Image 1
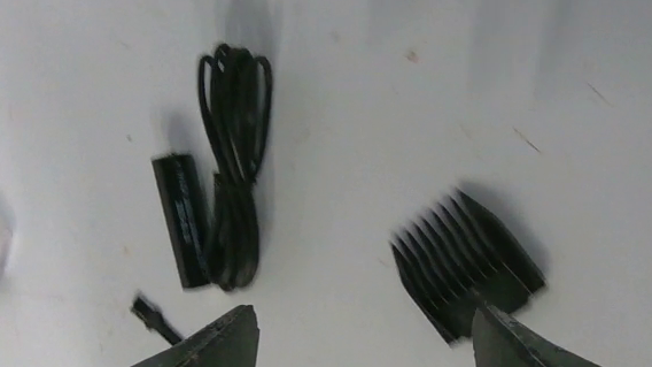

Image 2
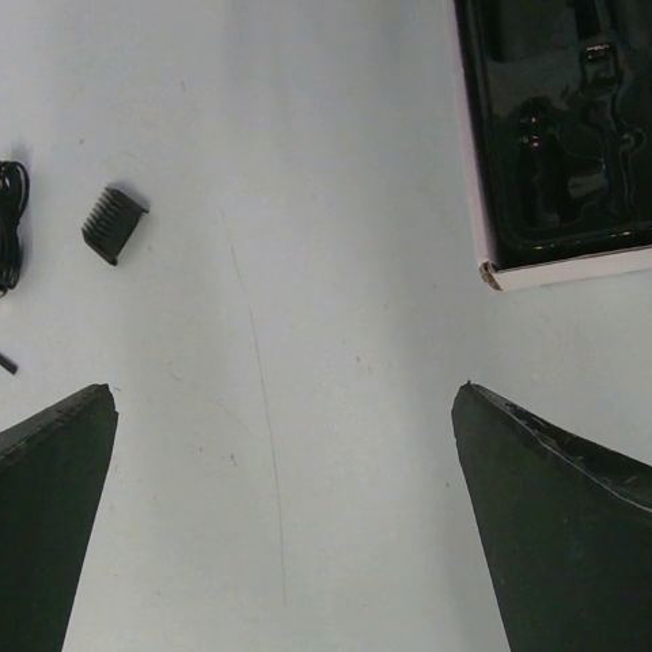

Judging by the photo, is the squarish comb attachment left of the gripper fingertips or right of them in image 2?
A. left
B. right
A.
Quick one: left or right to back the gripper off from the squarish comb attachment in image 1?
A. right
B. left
B.
